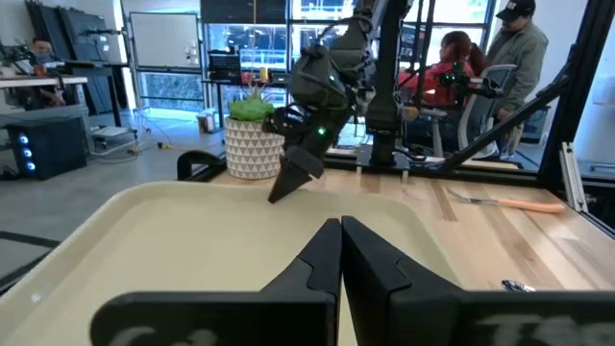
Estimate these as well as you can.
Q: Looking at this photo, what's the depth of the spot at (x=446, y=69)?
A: 2.07 metres.
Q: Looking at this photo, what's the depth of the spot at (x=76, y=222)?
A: 2.13 metres.
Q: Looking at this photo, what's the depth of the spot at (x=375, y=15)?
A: 0.51 metres.
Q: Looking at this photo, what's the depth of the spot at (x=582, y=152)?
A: 3.40 metres.
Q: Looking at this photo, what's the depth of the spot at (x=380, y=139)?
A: 0.74 metres.
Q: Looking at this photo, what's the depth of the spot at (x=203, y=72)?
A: 4.39 metres.
